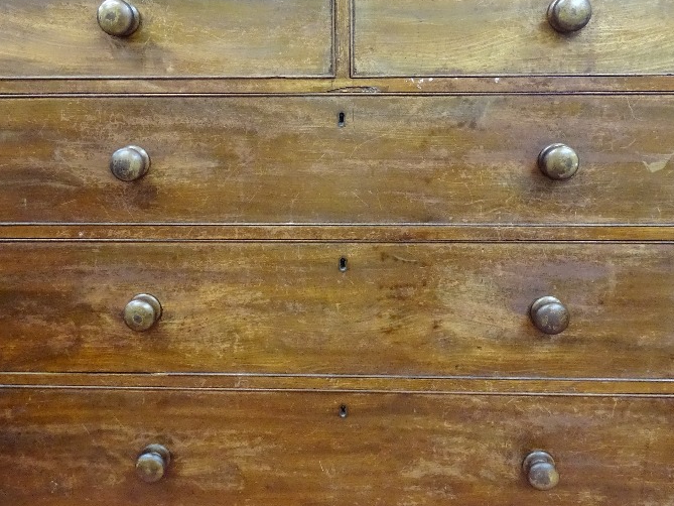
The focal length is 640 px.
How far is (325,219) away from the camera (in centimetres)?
104

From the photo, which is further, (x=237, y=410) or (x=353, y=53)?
(x=237, y=410)

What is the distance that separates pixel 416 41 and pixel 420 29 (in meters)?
0.02

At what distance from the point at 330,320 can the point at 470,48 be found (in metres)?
0.50

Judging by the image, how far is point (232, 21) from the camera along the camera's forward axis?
3.16 ft

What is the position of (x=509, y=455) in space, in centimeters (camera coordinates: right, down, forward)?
(30, 35, 114)

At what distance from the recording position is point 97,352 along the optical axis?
112cm

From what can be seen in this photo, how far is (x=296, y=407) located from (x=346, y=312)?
0.65 feet

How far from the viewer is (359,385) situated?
3.68ft

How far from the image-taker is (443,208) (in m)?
1.03

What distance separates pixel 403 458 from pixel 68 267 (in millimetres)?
670

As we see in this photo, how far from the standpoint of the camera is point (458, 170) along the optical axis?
1.01m

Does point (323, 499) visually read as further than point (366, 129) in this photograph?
Yes

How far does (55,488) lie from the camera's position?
1189mm

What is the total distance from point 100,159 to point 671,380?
40.0 inches

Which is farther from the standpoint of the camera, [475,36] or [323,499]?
[323,499]

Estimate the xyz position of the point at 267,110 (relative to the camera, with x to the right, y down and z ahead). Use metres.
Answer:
(-0.11, -0.23, 1.00)

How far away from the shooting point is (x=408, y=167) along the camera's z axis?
3.33ft

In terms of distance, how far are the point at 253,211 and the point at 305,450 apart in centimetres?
44

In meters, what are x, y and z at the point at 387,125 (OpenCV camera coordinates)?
(0.08, -0.20, 0.99)

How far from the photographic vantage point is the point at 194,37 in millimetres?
972
